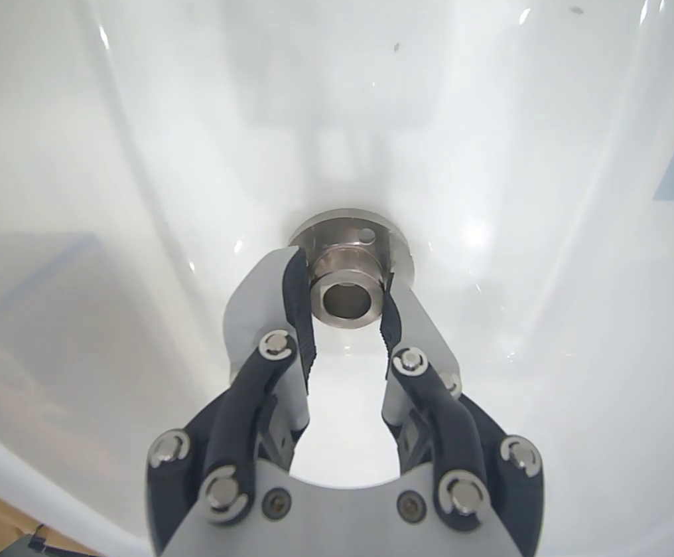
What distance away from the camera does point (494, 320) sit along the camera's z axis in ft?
0.518

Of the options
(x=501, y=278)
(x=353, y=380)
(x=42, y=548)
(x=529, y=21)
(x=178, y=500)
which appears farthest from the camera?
(x=42, y=548)

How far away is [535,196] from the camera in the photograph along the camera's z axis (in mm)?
120

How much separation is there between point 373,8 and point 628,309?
0.569ft

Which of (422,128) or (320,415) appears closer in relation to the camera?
(422,128)

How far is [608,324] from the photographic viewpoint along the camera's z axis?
154 mm

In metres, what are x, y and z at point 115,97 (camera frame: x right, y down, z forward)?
(-0.079, -0.065, 0.111)

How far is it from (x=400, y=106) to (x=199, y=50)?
6.8 centimetres

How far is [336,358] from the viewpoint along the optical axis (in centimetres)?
18.2

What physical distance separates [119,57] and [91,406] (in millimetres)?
139

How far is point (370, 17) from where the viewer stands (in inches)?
3.63

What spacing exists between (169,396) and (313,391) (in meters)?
0.088

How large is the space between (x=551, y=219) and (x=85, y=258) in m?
0.205

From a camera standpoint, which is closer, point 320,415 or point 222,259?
point 222,259

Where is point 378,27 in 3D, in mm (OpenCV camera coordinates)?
(12, -75, 93)

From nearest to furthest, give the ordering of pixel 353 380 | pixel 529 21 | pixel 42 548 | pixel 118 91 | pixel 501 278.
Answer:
pixel 529 21
pixel 118 91
pixel 501 278
pixel 353 380
pixel 42 548

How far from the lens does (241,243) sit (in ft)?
0.468

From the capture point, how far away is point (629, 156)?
0.353 ft

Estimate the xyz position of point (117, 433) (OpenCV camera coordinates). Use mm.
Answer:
(-104, 73, 147)

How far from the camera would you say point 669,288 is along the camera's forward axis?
139mm

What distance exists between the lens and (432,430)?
71 millimetres

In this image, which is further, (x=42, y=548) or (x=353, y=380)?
(x=42, y=548)

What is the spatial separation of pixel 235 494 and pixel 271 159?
10.5cm
